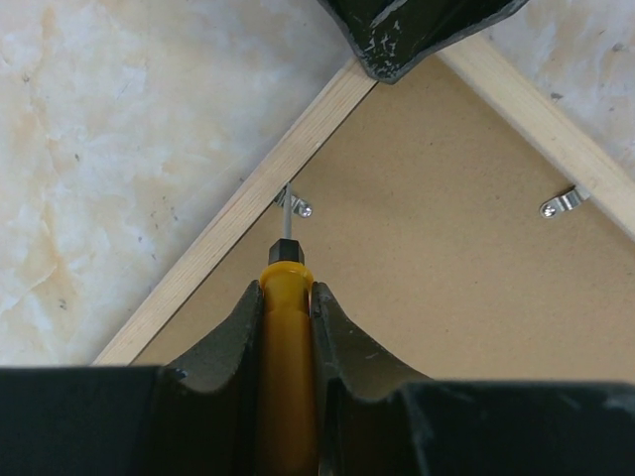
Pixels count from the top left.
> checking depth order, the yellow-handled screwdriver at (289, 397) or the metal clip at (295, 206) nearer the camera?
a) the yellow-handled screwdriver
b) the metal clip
a
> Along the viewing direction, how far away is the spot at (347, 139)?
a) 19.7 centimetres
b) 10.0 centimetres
a
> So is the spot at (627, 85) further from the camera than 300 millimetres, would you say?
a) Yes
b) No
b
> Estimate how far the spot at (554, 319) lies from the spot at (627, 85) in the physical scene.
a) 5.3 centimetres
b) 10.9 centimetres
b
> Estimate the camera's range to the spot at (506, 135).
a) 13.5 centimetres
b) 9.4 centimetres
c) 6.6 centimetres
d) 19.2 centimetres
d
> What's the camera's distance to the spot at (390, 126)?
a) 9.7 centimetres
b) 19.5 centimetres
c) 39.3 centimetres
b
